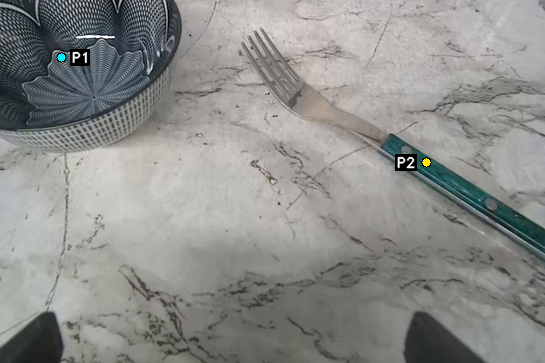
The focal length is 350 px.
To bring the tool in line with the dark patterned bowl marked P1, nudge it left.
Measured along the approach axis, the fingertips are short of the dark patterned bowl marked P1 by 15.4 cm.
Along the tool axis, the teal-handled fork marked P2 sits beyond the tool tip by 10.7 cm.
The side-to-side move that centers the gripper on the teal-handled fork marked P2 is 10.5 cm right.
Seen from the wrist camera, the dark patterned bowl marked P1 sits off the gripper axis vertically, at 3.0 cm up.
